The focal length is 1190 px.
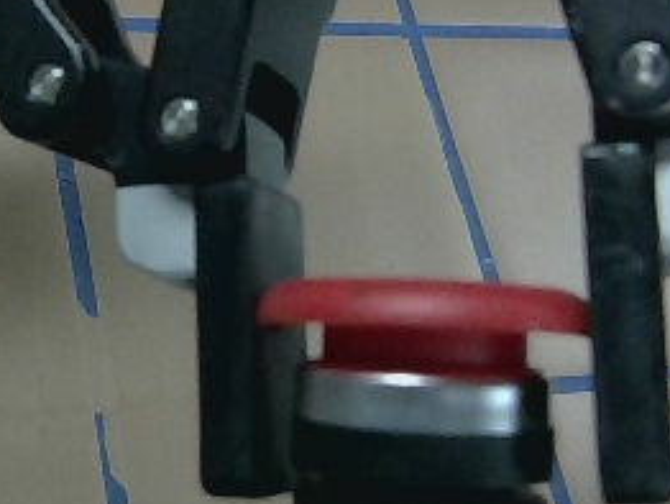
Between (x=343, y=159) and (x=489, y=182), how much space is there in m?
0.09

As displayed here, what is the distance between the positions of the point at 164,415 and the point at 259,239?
45.5cm

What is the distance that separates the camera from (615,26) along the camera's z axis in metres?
0.13

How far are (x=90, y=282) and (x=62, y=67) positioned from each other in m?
0.47

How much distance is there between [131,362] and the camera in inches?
23.38

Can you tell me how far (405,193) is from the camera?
70.4 centimetres

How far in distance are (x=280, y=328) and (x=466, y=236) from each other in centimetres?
56.4

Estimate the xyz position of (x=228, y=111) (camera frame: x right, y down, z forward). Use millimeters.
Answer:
(-13, -17, 144)

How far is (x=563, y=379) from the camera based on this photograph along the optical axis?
0.67 meters

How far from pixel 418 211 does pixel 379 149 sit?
0.146 ft

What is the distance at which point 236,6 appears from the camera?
5.76 inches

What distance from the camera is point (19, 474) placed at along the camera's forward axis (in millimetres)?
547

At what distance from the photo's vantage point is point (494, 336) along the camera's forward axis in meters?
0.14

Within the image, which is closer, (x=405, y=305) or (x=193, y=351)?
(x=405, y=305)

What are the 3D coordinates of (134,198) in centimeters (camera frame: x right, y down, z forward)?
(-2.6, -0.7, 15.0)

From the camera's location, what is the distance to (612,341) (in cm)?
12.8

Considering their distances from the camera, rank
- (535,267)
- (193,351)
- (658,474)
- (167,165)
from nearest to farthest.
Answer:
(658,474)
(167,165)
(193,351)
(535,267)

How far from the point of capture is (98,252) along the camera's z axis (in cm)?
61.5

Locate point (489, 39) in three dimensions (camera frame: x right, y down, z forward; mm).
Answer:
(100, -138, 787)

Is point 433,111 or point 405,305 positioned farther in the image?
point 433,111

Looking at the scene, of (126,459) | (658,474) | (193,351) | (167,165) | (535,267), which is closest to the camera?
(658,474)

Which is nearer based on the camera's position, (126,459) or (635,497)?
(635,497)
